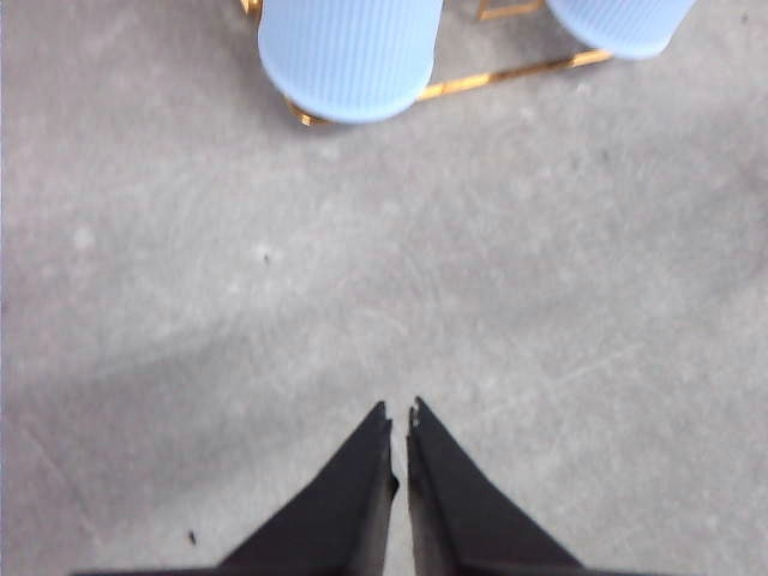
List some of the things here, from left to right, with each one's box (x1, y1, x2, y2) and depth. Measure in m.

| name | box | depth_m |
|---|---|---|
| light blue ribbed pot | [258, 0, 443, 122] | 0.232 |
| light blue ribbed pot | [547, 0, 696, 59] | 0.298 |

